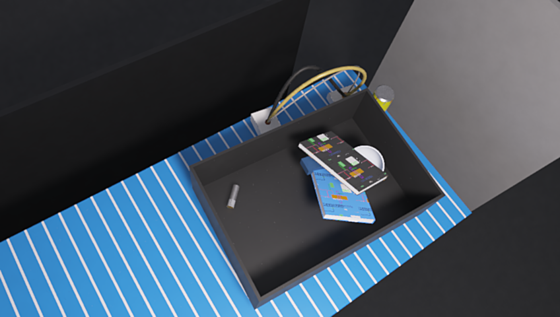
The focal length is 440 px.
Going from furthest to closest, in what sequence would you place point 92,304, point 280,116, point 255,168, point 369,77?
point 369,77 > point 280,116 > point 255,168 > point 92,304

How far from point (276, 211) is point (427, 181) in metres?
0.454

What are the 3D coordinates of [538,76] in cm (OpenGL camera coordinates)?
(73.2, 23.1, -123.5)

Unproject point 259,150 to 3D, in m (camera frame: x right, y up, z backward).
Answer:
(-0.063, 0.025, -1.316)

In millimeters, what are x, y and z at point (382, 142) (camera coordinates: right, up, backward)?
(327, 52, -1398)

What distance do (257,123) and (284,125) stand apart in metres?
0.161

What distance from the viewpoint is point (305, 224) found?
51.96 inches

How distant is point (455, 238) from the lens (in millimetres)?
2280

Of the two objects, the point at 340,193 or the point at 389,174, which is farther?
the point at 389,174

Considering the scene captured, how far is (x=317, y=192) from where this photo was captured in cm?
122.4

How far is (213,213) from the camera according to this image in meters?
1.127

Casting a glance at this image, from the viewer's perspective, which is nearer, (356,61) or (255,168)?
(255,168)

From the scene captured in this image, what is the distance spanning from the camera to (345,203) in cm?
121.4

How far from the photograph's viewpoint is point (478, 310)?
2.132 m

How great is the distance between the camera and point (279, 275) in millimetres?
1246

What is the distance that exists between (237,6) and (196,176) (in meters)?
1.906

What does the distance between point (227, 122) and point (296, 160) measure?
75.2 cm

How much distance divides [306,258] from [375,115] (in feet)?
1.608

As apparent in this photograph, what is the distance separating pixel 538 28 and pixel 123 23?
2.221m

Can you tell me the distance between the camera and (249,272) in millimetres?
1239

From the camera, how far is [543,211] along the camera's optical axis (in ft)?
7.911

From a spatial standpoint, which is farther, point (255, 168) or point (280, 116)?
point (280, 116)

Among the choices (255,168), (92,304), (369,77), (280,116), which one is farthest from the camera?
(369,77)
